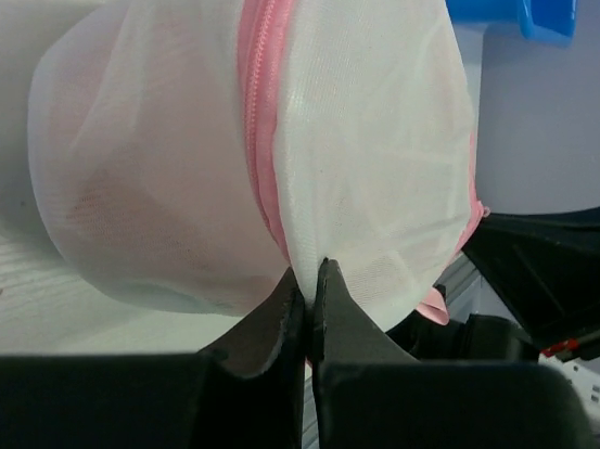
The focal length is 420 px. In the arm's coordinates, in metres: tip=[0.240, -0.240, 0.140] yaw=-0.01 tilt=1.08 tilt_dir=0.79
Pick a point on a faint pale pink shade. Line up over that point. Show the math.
Faint pale pink shade: at (110, 200)
Where the gripper would land: (128, 212)
Error right in the picture ~ -0.046 m
Error up in the picture ~ 0.023 m
Picture right, in the arm's axes = (cos(yaw), sin(yaw)) = (cos(-0.01), sin(-0.01)) = (1.000, -0.010)
Picture up, in the arm's axes = (-sin(yaw), cos(yaw)) = (0.010, 1.000)
Move = error right * picture right + error up * picture up = -0.046 * (1.000, -0.010) + 0.023 * (0.010, 1.000) = (-0.046, 0.023) m
Target = tip + move = (0.240, -0.240) + (-0.046, 0.023) = (0.194, -0.217) m
Distance to move = sqrt((-0.046)**2 + 0.023**2) = 0.051 m
Lined up to begin with (within 0.02 m)? 0.051 >= 0.02, so no
